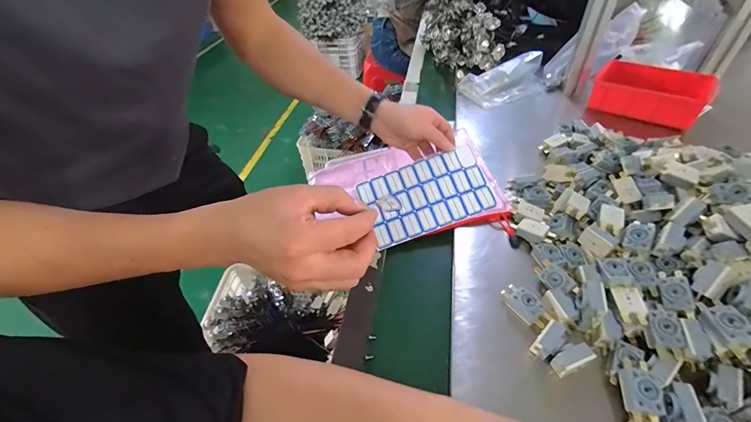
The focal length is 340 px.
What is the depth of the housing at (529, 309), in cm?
40.5
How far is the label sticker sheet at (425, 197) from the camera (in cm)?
53.8
